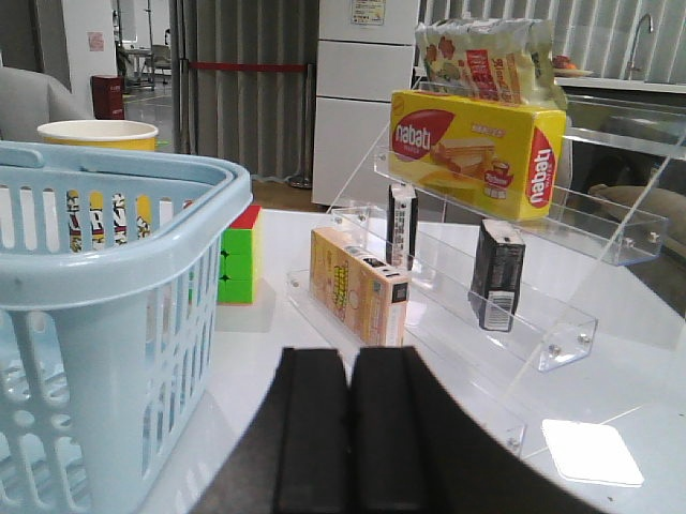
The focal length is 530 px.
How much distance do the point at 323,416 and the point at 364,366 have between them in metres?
0.020

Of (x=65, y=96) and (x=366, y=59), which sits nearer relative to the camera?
(x=65, y=96)

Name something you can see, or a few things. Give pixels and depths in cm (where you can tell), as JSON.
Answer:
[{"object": "orange carton", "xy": [359, 283], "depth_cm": 50.0}, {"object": "clear stepped rack", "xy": [568, 322]}, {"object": "tissue", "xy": [495, 274], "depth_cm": 39.1}]

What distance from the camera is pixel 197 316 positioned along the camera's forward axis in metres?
0.365

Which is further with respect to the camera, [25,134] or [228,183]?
[25,134]

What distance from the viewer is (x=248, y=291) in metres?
0.583

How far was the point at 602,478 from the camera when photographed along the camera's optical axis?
375 millimetres

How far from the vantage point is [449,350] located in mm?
523

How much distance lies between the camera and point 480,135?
0.463 m

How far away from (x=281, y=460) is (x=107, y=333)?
0.195m

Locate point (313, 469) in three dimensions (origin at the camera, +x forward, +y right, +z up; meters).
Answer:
(0.077, -0.004, -0.033)

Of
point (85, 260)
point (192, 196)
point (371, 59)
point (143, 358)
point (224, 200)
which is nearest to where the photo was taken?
point (85, 260)

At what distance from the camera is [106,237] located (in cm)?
43.1

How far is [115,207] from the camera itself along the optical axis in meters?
0.425

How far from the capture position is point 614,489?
1.202 ft

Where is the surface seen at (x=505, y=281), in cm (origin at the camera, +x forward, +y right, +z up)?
(39.2, 12.3, -2.7)

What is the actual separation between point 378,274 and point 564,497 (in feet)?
1.317
